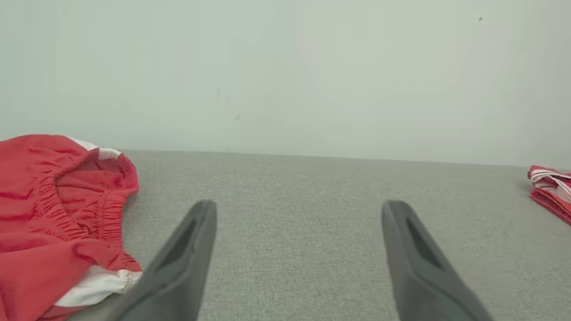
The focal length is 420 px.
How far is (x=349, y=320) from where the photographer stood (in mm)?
273

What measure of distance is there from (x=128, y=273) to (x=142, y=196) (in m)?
0.128

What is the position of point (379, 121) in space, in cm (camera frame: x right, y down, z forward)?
(15.5, -6.3, 68.0)

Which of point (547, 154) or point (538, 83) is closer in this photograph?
point (538, 83)

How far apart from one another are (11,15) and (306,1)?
1.187ft

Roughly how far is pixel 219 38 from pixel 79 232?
36.1 centimetres

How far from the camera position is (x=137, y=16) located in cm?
53.6

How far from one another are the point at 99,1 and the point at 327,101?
1.090 feet

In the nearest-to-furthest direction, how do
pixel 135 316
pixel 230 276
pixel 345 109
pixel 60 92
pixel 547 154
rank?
pixel 135 316, pixel 230 276, pixel 60 92, pixel 345 109, pixel 547 154

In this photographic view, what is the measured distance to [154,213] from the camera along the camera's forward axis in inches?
13.65

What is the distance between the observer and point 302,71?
616 millimetres

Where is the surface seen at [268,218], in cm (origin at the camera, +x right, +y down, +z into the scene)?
(-1.4, 5.2, 36.3)

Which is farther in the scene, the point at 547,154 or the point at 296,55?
the point at 547,154

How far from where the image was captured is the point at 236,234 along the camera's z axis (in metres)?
0.336

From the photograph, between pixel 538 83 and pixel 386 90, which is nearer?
pixel 386 90

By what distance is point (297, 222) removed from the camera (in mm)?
367

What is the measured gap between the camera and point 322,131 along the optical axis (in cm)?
66.4

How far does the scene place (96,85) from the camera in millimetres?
556

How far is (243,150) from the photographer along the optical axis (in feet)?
2.117

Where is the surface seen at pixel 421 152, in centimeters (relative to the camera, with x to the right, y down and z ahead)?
(24.1, -1.3, 72.7)

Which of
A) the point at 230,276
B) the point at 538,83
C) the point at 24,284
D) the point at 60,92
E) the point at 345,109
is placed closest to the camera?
the point at 24,284

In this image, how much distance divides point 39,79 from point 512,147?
78.1 centimetres

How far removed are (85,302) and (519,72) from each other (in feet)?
2.421
